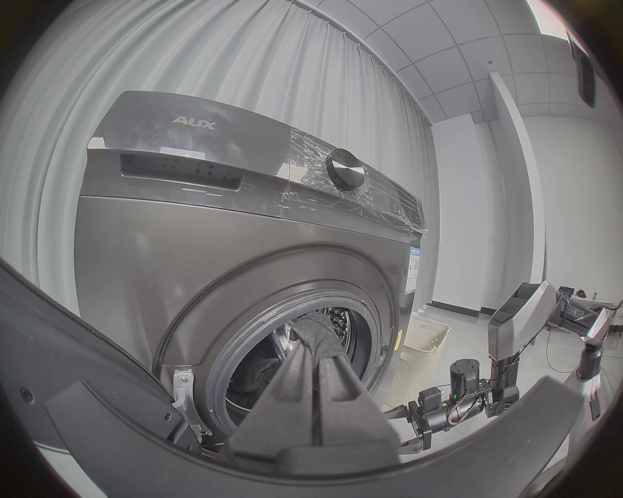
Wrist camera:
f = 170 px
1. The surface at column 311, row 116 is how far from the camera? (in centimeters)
About 83.7 cm.
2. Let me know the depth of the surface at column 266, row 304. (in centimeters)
It's about 19.2 cm away.
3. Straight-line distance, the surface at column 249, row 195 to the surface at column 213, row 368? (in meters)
Roughly 0.202 m.
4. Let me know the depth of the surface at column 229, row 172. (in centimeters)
14.7 cm or so.
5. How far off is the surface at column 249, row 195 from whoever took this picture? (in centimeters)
Roughly 16.2 cm from the viewpoint.
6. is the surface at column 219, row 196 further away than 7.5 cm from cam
Yes.
